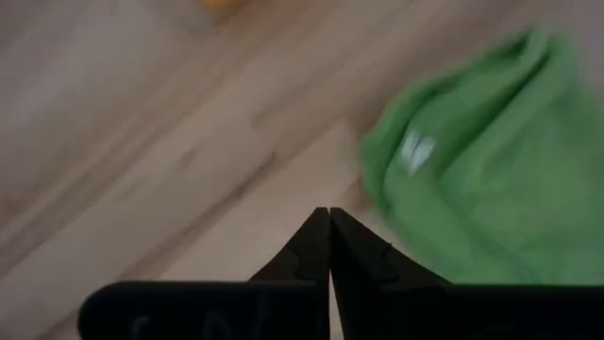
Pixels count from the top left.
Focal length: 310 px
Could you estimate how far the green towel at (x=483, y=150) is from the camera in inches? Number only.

8.6

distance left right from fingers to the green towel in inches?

right: 4.7

